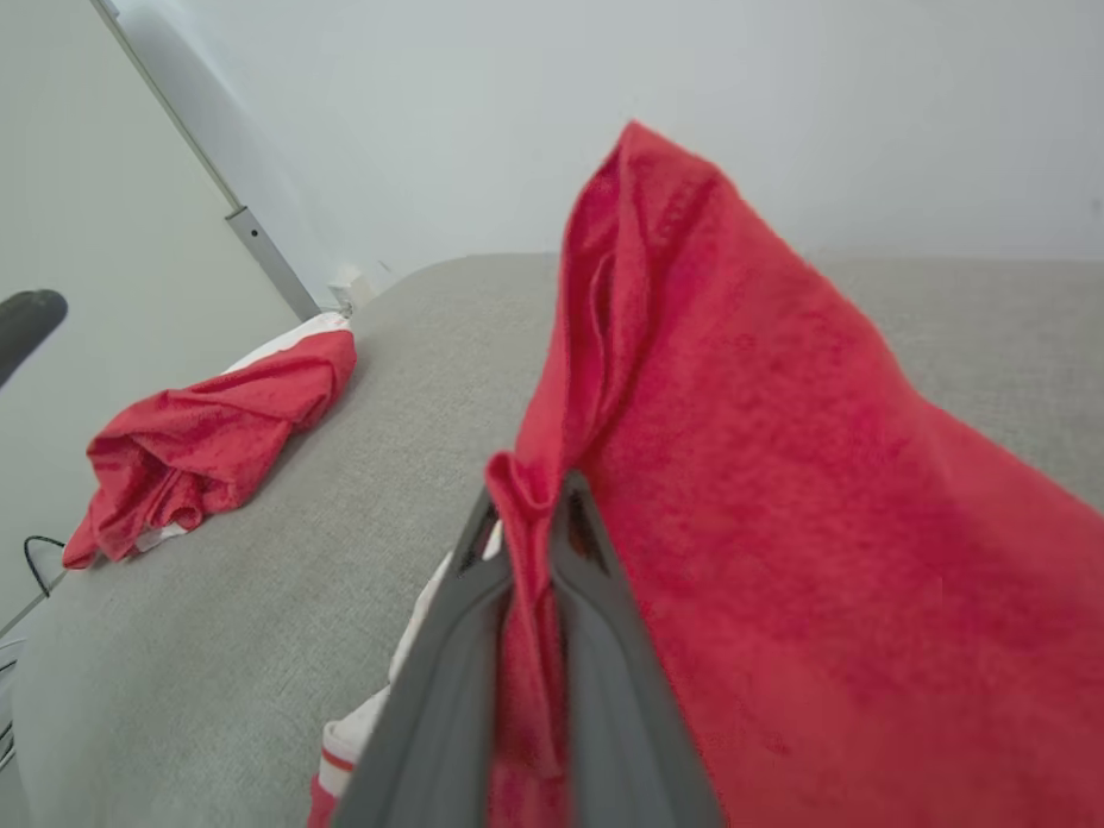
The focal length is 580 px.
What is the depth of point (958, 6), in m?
0.401
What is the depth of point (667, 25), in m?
0.528
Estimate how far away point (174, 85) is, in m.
1.099
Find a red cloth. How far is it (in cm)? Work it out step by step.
Position in the image: (186, 451)
Edges: (182, 389), (231, 508)
Size in pixels = √((231 − 182)² + (508 − 389)²) = 129 px
Physical size ≈ 8.1 cm
Distance = focal length × physical size ÷ size in pixels = 580 × 8.1 ÷ 129 = 36.4 cm
